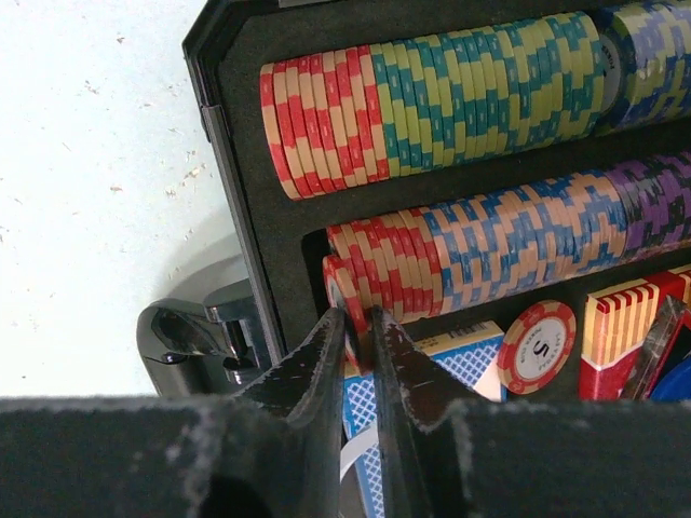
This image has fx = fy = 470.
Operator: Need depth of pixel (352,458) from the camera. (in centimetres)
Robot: Approximately 17cm.
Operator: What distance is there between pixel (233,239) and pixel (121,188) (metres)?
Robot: Close to 0.05m.
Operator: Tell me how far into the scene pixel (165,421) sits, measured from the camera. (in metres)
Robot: Looks like 0.03m.
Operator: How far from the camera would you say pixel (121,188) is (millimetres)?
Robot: 181mm from the camera.
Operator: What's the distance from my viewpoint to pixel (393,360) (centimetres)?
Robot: It's 10cm away.
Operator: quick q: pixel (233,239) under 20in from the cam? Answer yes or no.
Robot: yes
